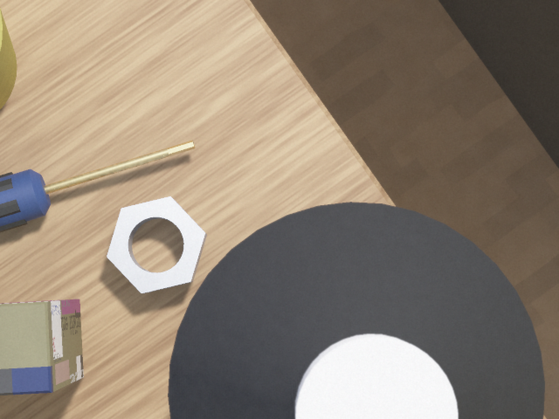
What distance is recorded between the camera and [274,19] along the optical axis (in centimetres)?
138.4

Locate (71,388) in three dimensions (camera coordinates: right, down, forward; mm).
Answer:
(-78, 67, 614)

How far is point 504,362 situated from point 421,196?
3.347 feet

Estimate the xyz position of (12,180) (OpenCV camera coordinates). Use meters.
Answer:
(-0.098, -0.011, 0.601)

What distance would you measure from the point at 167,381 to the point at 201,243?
0.182ft

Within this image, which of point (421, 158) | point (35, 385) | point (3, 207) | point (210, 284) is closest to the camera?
point (210, 284)

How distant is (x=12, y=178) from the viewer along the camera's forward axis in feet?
1.97

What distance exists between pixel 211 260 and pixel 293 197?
0.127 ft

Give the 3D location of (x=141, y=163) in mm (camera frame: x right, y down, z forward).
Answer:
(-51, -17, 606)

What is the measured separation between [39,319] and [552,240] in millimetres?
903

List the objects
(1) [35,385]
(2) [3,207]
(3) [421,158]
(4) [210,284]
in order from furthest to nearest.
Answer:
(3) [421,158] → (2) [3,207] → (1) [35,385] → (4) [210,284]

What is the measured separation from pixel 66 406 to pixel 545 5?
567 millimetres

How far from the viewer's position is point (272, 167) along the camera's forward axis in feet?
2.03

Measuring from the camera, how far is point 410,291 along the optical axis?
348mm

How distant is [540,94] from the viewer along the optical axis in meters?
1.26

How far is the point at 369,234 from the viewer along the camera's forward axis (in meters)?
0.37

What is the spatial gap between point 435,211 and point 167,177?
0.78 m

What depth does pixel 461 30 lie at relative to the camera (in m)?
1.38

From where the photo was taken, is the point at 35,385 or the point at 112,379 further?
the point at 112,379

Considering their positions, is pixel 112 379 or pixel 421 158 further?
pixel 421 158

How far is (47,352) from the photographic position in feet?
1.73

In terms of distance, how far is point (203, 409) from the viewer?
0.36 metres

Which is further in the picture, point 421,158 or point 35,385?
point 421,158
